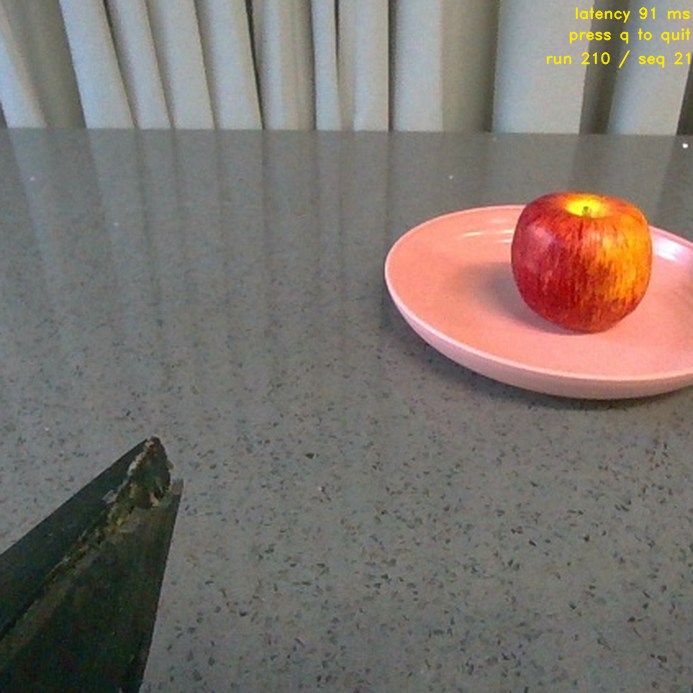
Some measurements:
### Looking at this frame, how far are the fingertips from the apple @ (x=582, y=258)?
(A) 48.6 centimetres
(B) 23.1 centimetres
(B)

